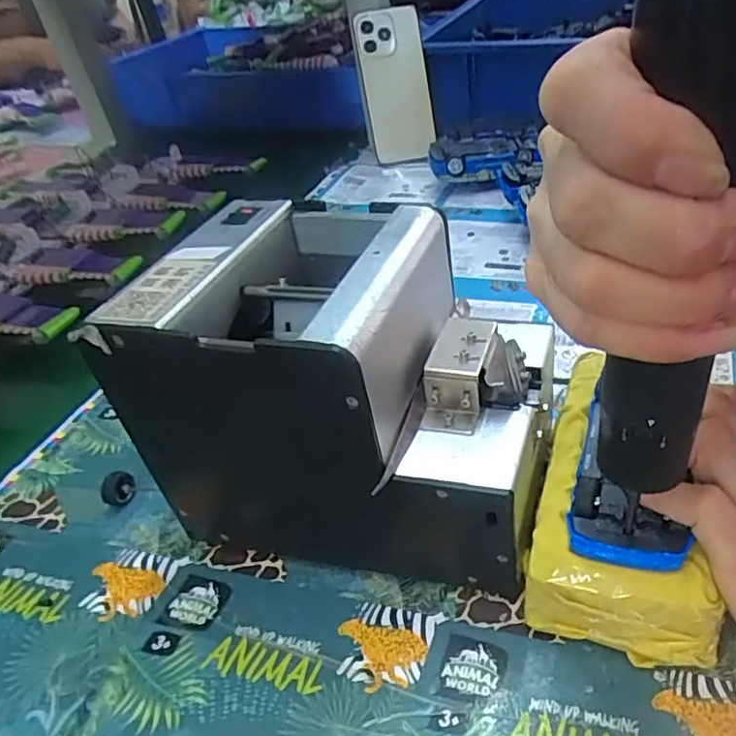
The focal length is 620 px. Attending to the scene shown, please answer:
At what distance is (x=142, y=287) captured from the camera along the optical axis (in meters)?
0.284

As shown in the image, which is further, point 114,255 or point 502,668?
point 114,255

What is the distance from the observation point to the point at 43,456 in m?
0.443

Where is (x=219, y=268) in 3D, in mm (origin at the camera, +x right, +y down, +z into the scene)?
(-63, -43, 291)

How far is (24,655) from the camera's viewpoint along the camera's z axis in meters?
0.318

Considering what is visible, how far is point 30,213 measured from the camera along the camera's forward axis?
30.06 inches

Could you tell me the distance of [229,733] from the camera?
0.872ft

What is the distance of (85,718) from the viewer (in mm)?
287

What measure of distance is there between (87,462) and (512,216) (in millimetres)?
434

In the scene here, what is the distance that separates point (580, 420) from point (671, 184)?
7.55 inches

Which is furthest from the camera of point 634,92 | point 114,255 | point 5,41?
point 5,41

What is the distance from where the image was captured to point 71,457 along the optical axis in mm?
436

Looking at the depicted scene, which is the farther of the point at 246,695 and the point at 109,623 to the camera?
the point at 109,623

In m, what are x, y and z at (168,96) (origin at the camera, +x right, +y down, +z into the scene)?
(-0.300, -0.422, 1.067)

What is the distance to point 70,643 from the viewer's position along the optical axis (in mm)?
318

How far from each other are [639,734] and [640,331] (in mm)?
173

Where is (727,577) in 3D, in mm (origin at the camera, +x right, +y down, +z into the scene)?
(144, 84, 224)

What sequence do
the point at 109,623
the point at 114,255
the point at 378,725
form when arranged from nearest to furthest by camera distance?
the point at 378,725
the point at 109,623
the point at 114,255

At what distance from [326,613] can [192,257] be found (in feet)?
0.591

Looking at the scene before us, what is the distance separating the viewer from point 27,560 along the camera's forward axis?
369mm

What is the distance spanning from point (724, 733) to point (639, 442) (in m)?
0.133

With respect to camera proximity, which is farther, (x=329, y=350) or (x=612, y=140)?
(x=329, y=350)

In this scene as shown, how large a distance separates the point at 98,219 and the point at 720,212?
717 mm
